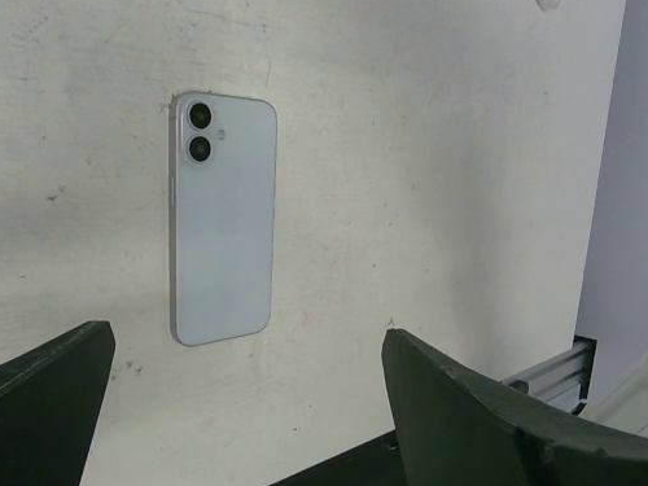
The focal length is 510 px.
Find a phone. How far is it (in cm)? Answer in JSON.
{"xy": [223, 135], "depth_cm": 29.3}
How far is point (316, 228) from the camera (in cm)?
36.2
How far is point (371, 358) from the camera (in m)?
0.428
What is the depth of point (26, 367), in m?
0.105
